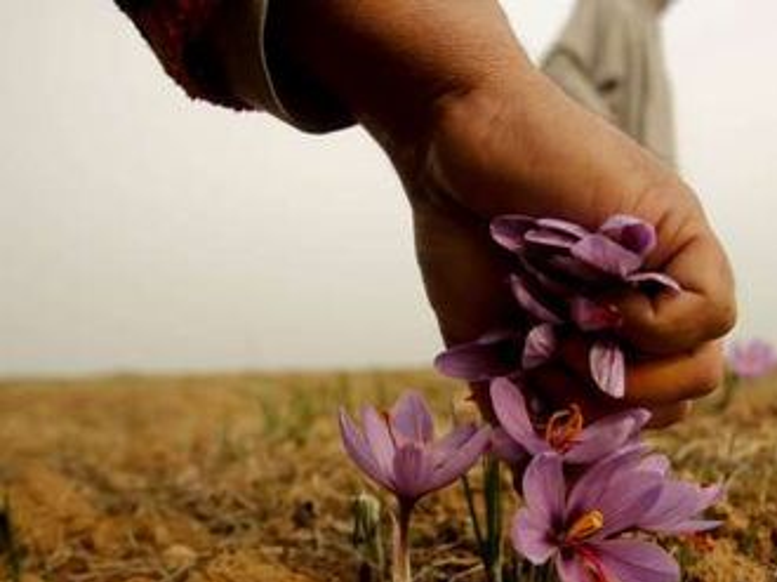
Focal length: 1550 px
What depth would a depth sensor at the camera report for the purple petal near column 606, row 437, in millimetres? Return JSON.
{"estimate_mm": 416}
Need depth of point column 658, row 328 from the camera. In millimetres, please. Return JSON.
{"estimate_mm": 435}
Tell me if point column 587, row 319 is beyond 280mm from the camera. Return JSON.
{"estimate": true}
